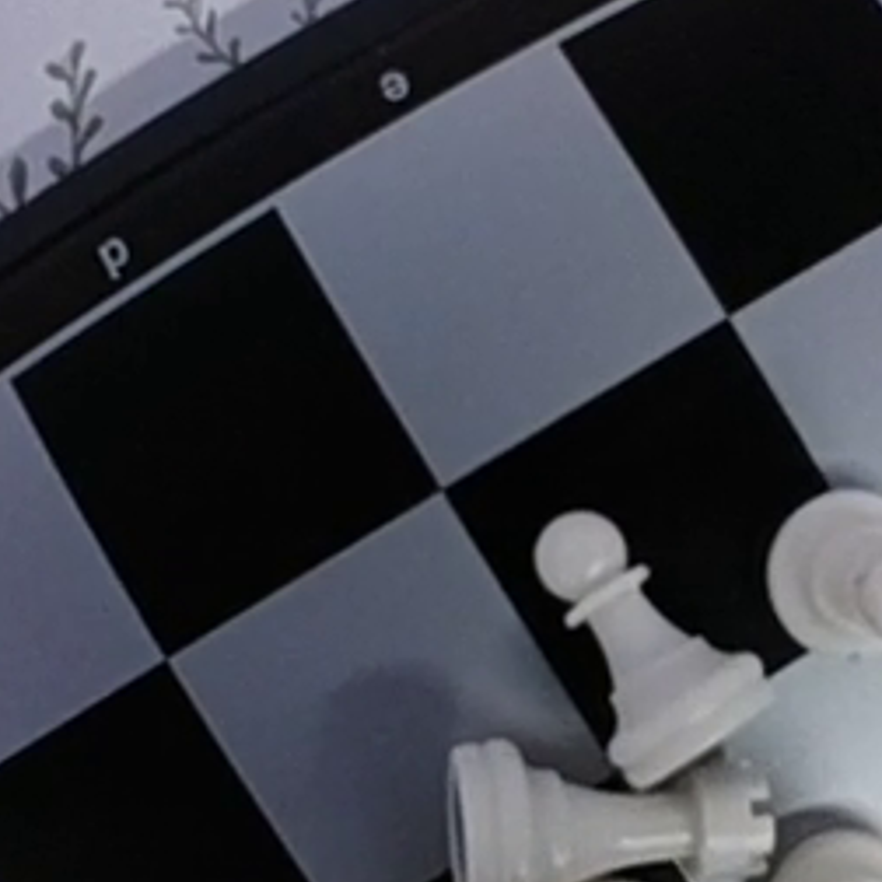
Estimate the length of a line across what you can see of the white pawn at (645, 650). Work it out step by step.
Actual size: about 2.4 cm
Endpoints: (559, 520), (710, 747)
Apparent size = sqrt((710 - 559)^2 + (747 - 520)^2) = 273 px
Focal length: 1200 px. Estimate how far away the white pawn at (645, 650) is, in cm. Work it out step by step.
Distance from the camera = focal length * actual size / apparent size = 1200 * 2.4 / 273 = 10.5 cm
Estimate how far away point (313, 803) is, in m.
0.109
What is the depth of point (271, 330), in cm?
11.0
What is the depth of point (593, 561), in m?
0.105
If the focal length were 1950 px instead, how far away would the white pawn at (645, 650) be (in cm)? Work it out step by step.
Distance from the camera = focal length * actual size / apparent size = 1950 * 2.4 / 273 = 17.1 cm
